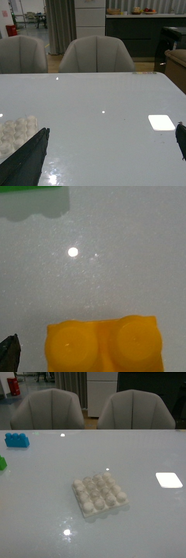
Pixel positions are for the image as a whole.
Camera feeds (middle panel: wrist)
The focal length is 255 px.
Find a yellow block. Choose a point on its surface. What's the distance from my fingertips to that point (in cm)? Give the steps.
Where the fingertips would meet: at (114, 331), depth ≈ 10.2 cm
Yellow block: at (105, 348), depth ≈ 13.7 cm
Ahead = object depth - fingertip depth = 13.7 - 10.2 = 3.5 cm
Right of the fingertips ≈ -0.2 cm
Down from the fingertips ≈ 1.7 cm
Distance = sqrt(ahead^2 + right^2 + down^2) = sqrt(3.5^2 + (-0.2)^2 + 1.7^2) = 3.9 cm
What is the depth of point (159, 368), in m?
0.130
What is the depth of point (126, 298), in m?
0.202
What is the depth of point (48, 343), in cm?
13.2
